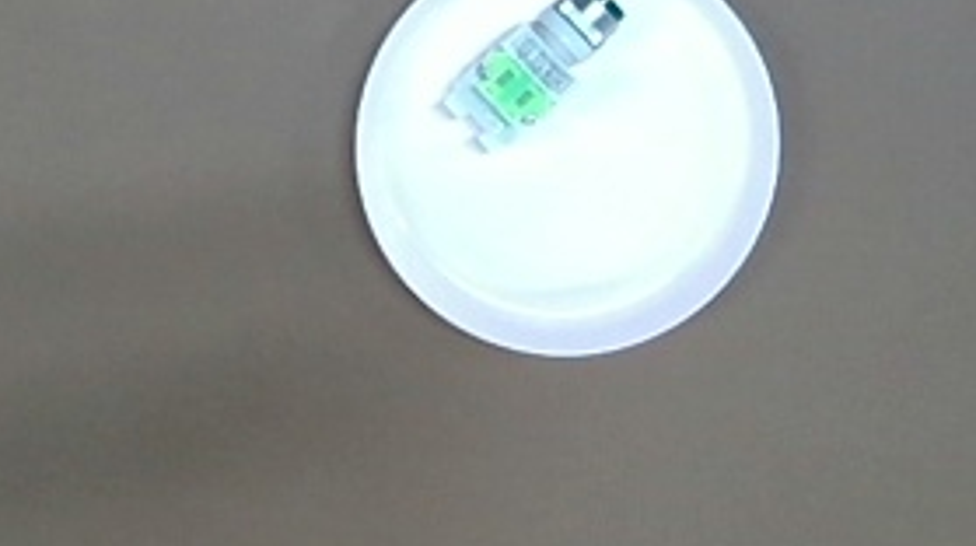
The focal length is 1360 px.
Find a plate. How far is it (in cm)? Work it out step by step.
Location: (585, 236)
Edges: (355, 147), (778, 147)
Span in pixels = 778 − 355 = 423 px
Actual span ≈ 18.5 cm
Depth = focal length × actual span / span in pixels = 1360 × 18.5 / 423 = 59.5 cm
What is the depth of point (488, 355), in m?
0.613
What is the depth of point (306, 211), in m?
0.610
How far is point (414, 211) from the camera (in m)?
0.604
